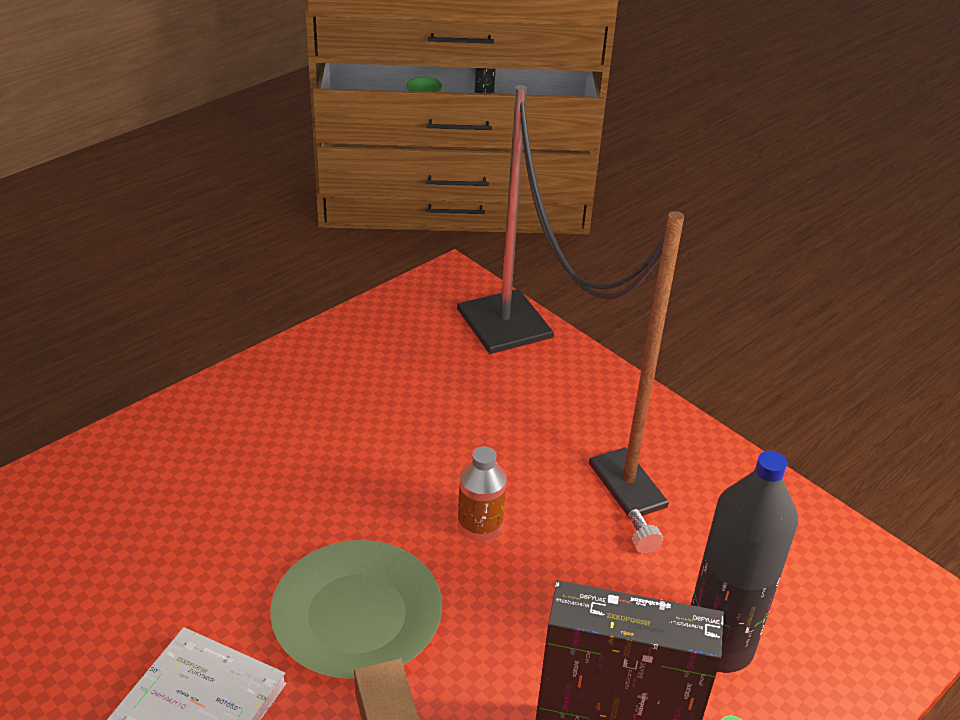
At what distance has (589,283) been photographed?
4.944 feet

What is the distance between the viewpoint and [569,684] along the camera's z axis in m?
1.148

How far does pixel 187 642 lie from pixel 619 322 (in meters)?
1.774

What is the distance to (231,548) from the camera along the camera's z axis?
1.439m

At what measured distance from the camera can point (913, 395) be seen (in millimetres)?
2701

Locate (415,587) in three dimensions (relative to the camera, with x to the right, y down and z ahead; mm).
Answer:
(-80, 283, 1389)

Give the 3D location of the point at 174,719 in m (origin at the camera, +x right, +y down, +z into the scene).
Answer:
(-0.335, 0.394, 1.224)

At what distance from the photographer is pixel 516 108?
157.1 cm

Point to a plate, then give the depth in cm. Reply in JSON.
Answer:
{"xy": [355, 607], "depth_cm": 137.1}

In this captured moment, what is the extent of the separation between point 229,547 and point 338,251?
5.629 feet

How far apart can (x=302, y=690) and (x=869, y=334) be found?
205.2 centimetres

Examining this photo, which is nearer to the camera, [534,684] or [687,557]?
[534,684]

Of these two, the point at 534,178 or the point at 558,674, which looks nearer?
the point at 558,674

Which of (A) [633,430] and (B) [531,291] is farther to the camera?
(B) [531,291]

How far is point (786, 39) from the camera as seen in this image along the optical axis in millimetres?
4289

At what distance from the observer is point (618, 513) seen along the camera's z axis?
1.514 metres

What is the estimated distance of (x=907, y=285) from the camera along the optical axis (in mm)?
3056

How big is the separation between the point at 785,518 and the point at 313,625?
1.874 ft
